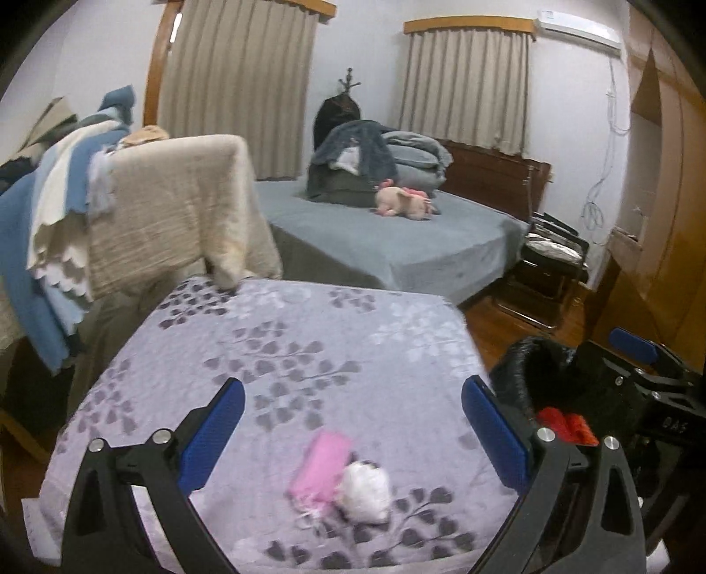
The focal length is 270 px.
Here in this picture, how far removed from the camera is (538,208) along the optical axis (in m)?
1.866

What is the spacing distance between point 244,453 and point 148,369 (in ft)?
0.643

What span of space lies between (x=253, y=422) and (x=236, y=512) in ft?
0.365

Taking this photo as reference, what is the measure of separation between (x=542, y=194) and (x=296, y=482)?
8.473ft

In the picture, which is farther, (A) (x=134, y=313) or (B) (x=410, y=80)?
(B) (x=410, y=80)

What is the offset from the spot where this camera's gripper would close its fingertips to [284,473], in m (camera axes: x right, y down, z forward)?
(-0.067, 0.136, 0.093)

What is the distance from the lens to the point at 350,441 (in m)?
0.250

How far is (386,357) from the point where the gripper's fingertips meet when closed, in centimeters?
26.7

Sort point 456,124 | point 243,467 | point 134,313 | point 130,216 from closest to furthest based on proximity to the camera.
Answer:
point 243,467 → point 130,216 → point 134,313 → point 456,124

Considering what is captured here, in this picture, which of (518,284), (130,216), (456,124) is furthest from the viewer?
(456,124)

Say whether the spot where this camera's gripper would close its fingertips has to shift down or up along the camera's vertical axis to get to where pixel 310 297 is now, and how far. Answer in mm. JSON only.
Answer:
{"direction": "up", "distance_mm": 42}

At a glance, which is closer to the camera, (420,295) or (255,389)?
(255,389)

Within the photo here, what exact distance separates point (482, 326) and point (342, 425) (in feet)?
4.303

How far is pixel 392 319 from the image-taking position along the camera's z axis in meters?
0.469

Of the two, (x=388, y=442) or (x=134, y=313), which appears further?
(x=134, y=313)

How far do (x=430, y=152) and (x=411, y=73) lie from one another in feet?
6.030

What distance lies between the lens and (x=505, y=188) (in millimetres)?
2018

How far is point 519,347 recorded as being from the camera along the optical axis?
377 millimetres

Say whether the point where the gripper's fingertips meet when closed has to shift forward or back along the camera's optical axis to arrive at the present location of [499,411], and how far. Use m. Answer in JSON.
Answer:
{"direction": "back", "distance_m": 0.051}

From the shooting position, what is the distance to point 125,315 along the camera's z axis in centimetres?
106.4

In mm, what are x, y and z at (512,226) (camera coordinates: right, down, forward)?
(1153, -541, 1658)

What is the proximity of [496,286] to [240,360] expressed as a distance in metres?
1.891

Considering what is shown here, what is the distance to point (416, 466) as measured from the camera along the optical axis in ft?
0.793

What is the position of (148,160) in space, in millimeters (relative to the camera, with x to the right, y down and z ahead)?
(-368, -253, 333)

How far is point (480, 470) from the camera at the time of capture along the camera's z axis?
232 millimetres

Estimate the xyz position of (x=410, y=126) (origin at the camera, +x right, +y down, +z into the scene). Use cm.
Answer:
(63.1, -190.6, 247.0)

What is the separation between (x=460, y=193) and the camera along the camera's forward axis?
2.345 m
